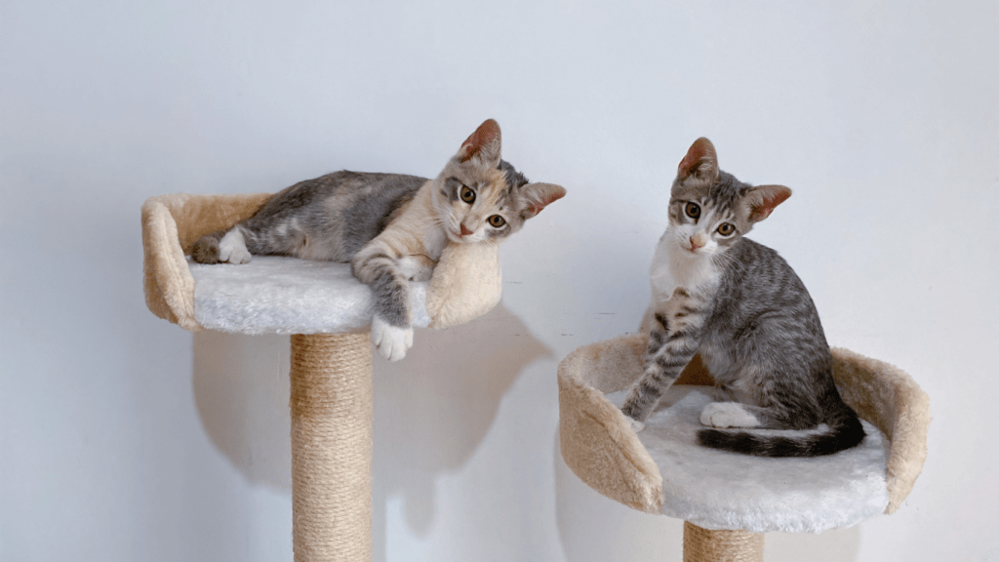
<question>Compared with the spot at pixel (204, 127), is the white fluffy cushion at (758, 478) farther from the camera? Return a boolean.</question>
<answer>False</answer>
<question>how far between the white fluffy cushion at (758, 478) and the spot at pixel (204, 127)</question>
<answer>Roughly 77.6 cm</answer>
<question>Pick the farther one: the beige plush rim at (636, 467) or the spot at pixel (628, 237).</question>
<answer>The spot at pixel (628, 237)</answer>
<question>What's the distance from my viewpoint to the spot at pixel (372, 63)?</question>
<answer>Roughly 112.4 cm</answer>
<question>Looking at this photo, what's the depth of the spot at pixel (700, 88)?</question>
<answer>Roughly 115.2 cm</answer>
